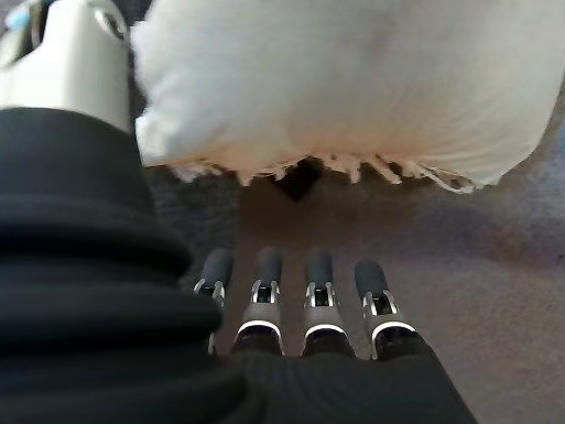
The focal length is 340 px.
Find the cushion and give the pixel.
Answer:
(361, 51)

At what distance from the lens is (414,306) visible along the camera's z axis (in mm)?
415

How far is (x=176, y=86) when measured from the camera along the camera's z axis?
18.6cm

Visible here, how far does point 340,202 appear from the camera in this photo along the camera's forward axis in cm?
44.9

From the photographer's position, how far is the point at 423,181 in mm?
389

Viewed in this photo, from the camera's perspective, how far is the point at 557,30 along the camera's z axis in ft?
0.892

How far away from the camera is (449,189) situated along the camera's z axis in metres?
0.371

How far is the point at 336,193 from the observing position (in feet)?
1.474
